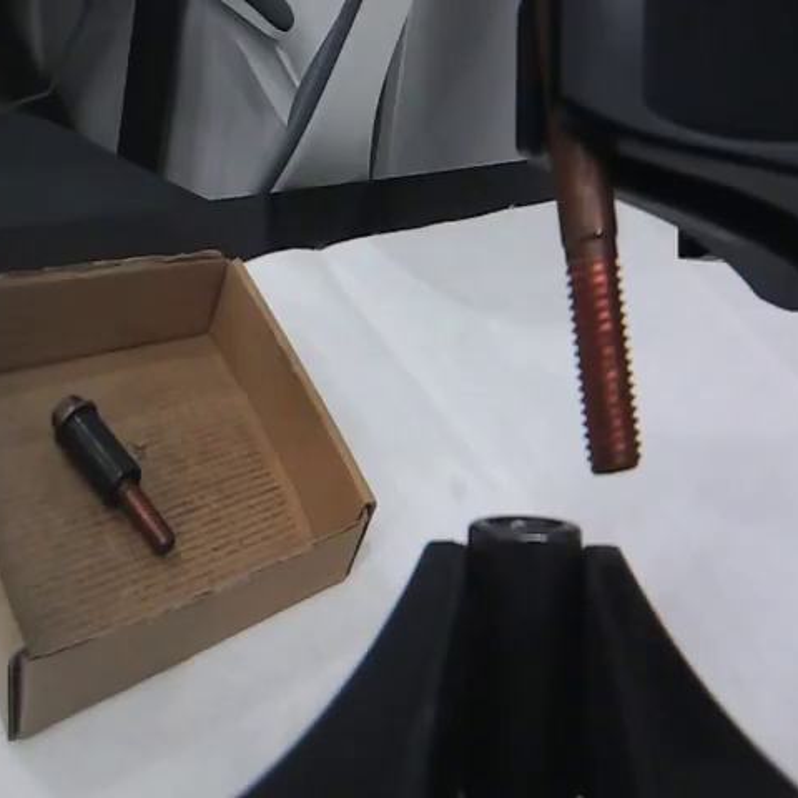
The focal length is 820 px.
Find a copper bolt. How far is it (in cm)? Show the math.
Pixel: (599, 358)
Opposite edges: (576, 138), (620, 471)
Size in pixels = sqrt((620 - 576)^2 + (471 - 138)^2) = 336 px
True size ≈ 5.2 cm
Distance = focal length * true size / size in pixels = 820 * 5.2 / 336 = 12.7 cm
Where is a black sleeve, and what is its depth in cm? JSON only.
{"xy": [526, 534], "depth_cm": 10.4}
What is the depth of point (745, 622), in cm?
44.4
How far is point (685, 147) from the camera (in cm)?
12.4
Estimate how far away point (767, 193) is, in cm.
13.2
